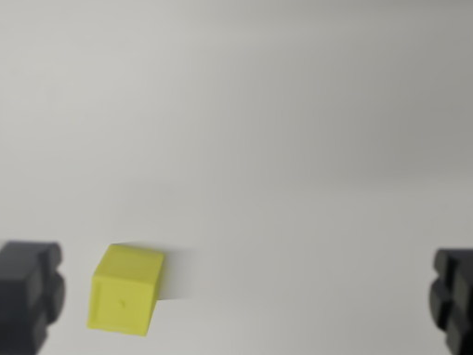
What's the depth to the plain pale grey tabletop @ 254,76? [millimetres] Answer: The plain pale grey tabletop @ 254,76 sits about 420 millimetres away.
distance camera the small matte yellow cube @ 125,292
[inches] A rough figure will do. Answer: I'd say 16 inches.
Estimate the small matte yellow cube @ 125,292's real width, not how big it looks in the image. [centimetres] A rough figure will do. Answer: The small matte yellow cube @ 125,292: about 6 centimetres.
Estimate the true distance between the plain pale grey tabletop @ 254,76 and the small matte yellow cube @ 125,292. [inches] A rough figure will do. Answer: Around 9 inches.
